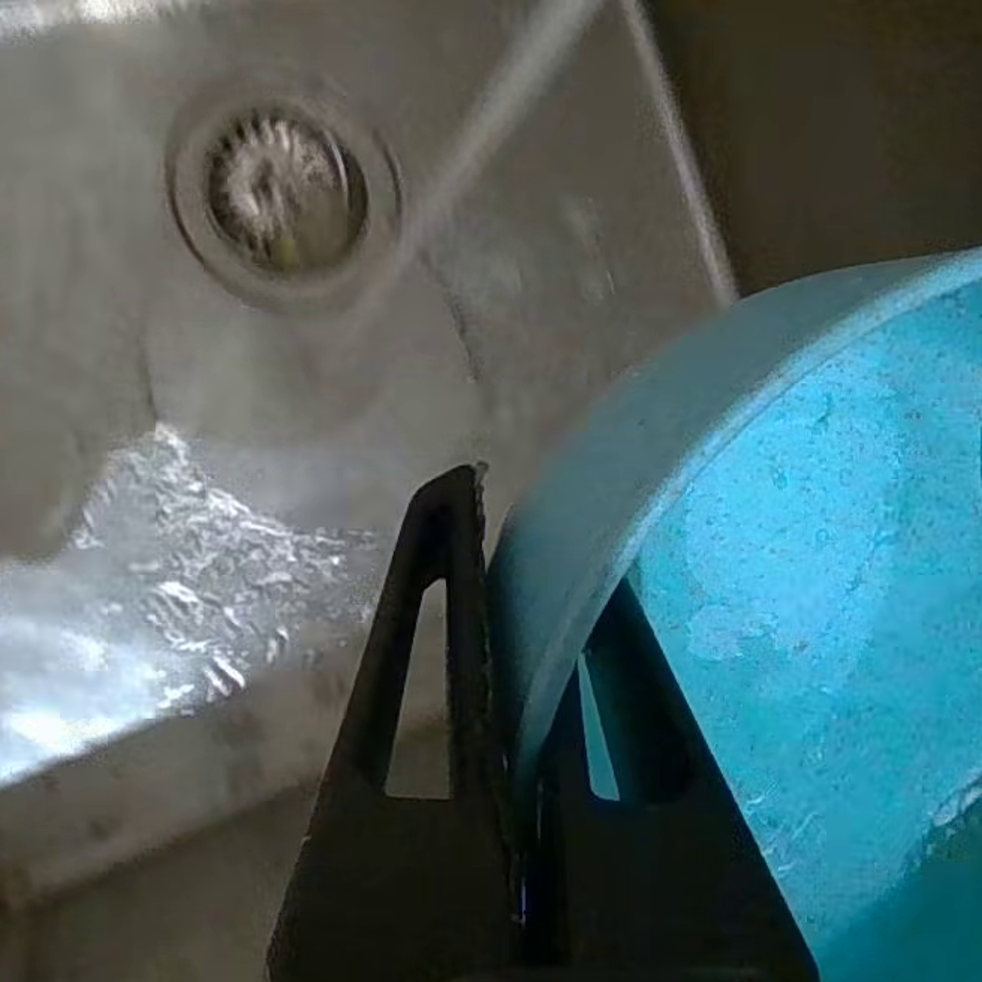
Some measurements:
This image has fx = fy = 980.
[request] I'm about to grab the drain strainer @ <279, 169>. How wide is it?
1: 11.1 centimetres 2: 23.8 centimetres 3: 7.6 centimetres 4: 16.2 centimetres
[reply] 1: 11.1 centimetres
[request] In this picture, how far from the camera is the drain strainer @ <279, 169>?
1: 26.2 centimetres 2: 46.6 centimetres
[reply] 2: 46.6 centimetres
